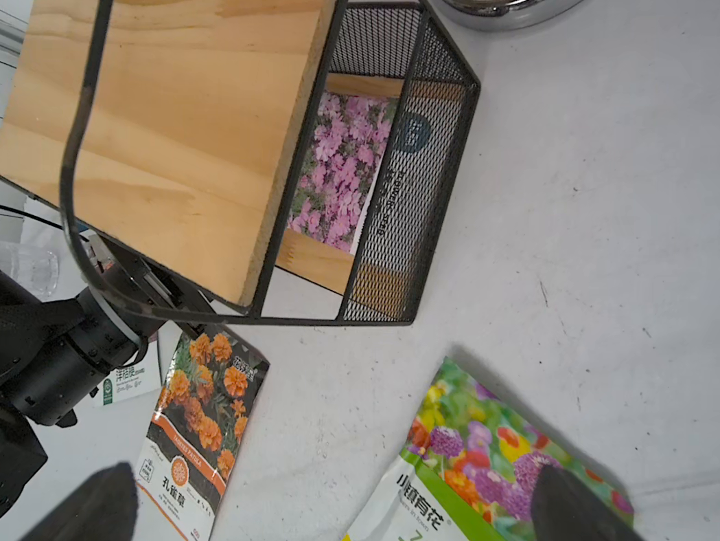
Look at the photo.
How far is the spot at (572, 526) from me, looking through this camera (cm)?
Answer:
8.7
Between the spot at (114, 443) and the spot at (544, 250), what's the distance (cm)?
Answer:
46.1
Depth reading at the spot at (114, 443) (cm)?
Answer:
48.9
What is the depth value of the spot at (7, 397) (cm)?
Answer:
28.5
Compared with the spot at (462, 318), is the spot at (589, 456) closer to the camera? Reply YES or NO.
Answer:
YES
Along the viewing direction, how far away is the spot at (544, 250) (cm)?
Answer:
28.2
